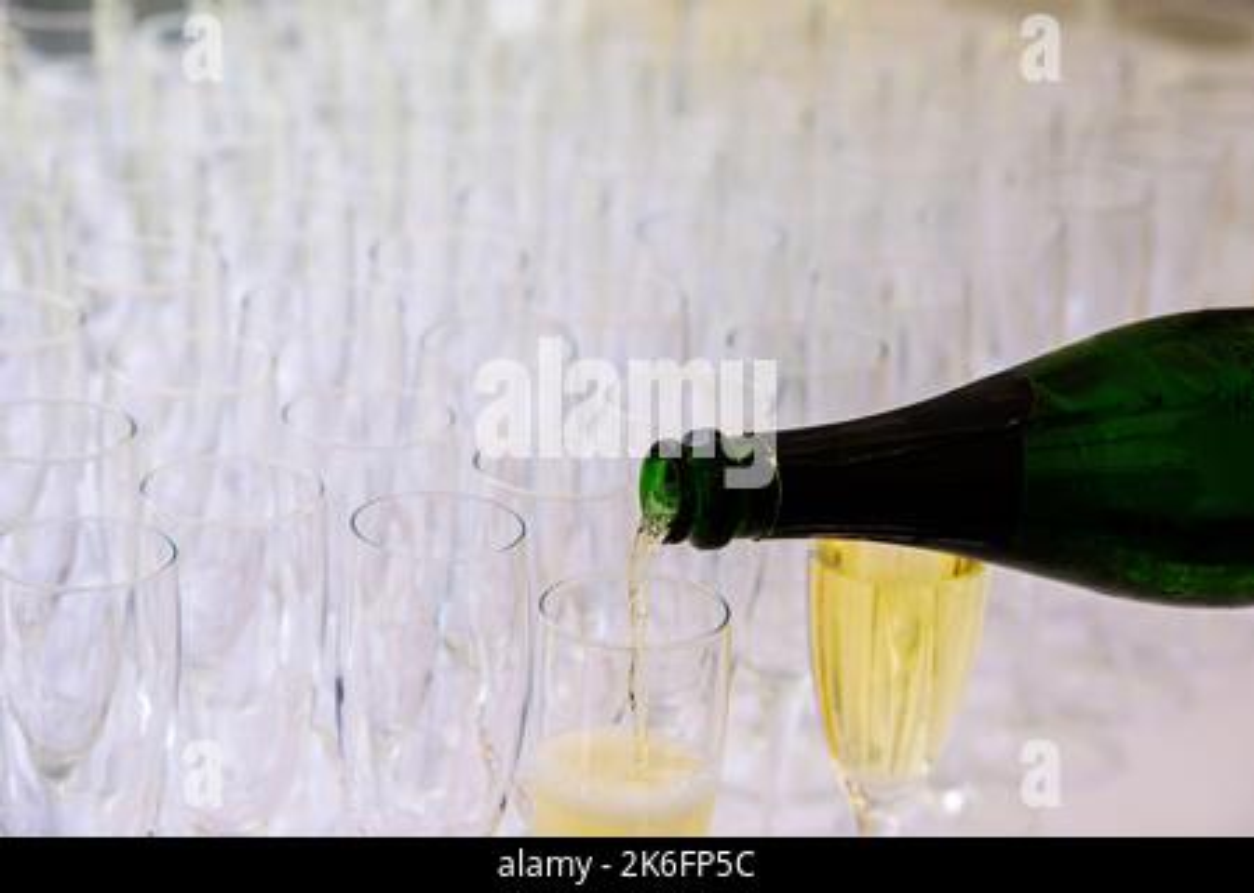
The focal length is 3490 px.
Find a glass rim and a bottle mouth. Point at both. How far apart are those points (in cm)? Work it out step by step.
Glass rim: at (624, 584), depth ~ 100.8 cm
Bottle mouth: at (666, 492), depth ~ 100.2 cm
Offset in the image plane ~ 2.9 cm
Depth offset = 100.8 - 100.2 = 0.6 cm
Total distance = sqrt(offset in the image plane**2 + depth offset**2) = sqrt(2.9**2 + 0.6**2) = 3.0 cm
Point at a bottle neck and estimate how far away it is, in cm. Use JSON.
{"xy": [858, 475], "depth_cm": 106.5}
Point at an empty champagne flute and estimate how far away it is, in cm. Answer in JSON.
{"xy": [247, 643], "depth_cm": 102.5}
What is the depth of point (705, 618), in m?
0.983
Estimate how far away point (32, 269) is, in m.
1.498
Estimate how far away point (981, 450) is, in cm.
112.5
